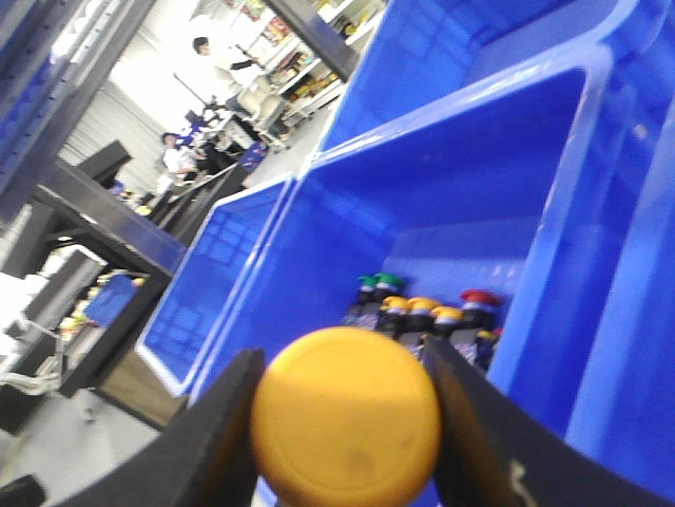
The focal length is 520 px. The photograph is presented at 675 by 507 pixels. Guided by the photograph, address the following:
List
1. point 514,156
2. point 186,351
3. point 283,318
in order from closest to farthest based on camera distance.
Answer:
1. point 514,156
2. point 283,318
3. point 186,351

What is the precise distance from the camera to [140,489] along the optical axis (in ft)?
0.215

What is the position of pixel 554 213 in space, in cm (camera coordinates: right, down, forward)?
(11.5, -1.4, 27.3)

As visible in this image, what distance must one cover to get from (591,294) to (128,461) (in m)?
0.253

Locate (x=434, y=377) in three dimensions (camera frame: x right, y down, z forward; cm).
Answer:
(2.0, 2.7, 10.2)

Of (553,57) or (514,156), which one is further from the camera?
(514,156)

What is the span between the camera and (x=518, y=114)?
0.384 m

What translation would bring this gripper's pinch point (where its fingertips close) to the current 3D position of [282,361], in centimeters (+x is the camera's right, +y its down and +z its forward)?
(-1.4, -0.7, -0.8)

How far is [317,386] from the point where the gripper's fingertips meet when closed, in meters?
0.013

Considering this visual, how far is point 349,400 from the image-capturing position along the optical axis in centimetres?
10.3

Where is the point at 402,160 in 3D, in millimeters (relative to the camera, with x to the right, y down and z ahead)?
(69, -82, 524)

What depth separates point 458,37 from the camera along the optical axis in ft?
2.547

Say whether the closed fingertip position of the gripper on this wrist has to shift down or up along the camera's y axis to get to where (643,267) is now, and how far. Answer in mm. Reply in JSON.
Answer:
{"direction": "up", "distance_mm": 21}

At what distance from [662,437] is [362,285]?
46.5cm

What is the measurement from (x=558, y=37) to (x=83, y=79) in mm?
801

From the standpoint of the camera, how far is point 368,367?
0.352ft

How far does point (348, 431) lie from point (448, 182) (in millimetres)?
451

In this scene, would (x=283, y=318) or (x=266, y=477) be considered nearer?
(x=266, y=477)

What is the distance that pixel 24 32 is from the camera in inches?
25.64

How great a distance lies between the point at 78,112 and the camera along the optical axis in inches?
37.76

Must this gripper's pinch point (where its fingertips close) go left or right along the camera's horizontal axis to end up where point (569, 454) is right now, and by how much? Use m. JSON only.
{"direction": "right", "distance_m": 0.029}

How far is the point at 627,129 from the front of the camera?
11.78 inches

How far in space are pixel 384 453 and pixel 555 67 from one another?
31.1cm

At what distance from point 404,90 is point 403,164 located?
24.5cm

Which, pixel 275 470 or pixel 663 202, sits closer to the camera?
pixel 275 470

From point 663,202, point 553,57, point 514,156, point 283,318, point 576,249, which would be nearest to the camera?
point 663,202

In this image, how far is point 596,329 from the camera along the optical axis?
26.7 cm
